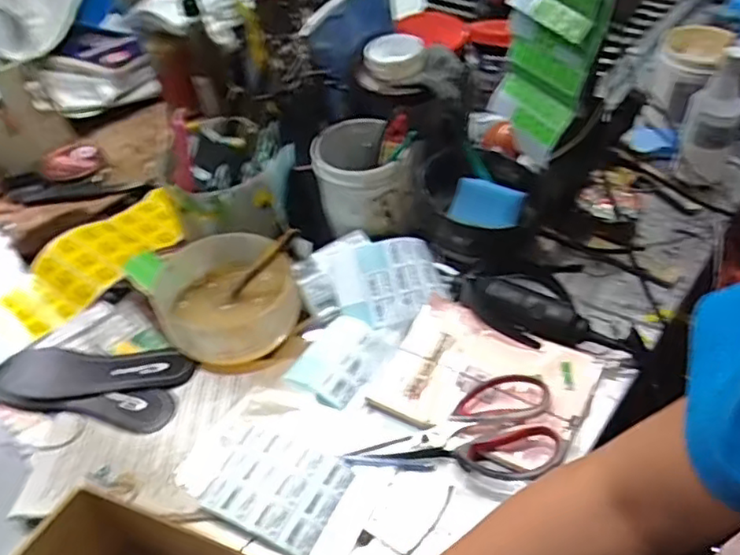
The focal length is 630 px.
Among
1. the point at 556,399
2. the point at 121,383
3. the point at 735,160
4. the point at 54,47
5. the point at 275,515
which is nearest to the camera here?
the point at 275,515

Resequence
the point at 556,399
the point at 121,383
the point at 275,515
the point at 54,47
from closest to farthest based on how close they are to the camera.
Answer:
the point at 275,515 → the point at 556,399 → the point at 121,383 → the point at 54,47

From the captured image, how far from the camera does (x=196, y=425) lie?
0.661 meters

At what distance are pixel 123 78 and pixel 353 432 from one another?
0.744 meters

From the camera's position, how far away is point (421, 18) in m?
0.967

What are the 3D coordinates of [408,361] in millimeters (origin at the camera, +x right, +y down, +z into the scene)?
(44, 93, 685)

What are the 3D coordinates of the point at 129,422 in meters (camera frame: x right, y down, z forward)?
(-0.249, 0.154, 0.677)

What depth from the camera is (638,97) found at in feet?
2.318

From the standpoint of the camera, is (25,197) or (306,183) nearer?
(306,183)

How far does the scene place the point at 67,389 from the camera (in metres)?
0.711

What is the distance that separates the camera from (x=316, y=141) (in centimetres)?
78.5

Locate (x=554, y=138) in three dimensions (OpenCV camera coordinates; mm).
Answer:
(193, -142, 647)

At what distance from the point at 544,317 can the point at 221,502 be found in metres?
0.376

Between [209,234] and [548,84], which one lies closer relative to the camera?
[548,84]

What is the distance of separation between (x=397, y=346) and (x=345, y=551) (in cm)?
23.3

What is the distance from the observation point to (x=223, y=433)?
646 millimetres

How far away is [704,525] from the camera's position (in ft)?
0.923

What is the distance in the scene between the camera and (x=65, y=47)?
1.166 metres

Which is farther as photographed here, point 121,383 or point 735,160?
point 735,160

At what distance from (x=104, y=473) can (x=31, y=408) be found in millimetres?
131

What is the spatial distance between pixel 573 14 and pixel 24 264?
0.730 metres

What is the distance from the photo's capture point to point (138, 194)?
985 millimetres

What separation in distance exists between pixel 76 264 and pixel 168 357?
0.212 metres
